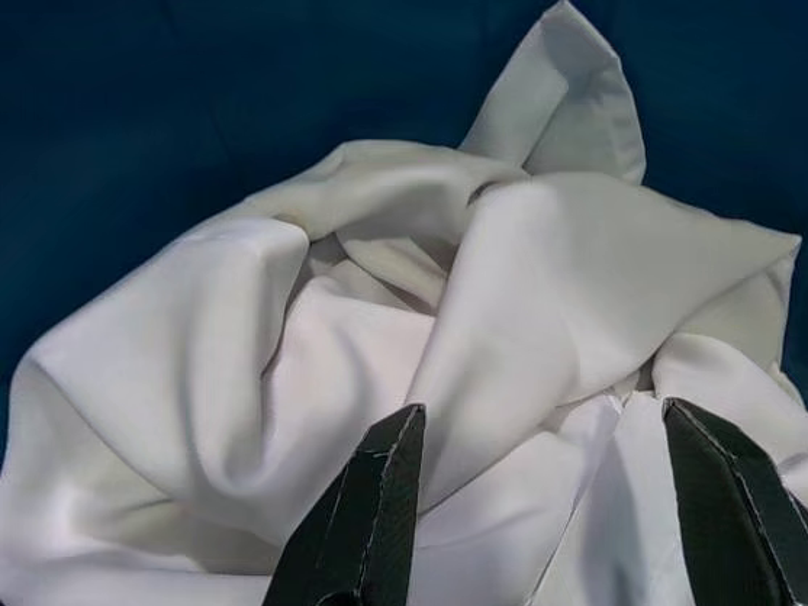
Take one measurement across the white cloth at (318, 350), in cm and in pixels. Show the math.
Actual size ≈ 21.1 cm
Edge pixels: (31, 350), (778, 350)
Size in the image = 778 - 31 = 747 px
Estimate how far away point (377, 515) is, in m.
0.079
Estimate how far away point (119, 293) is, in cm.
13.3
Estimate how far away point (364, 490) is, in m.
0.082
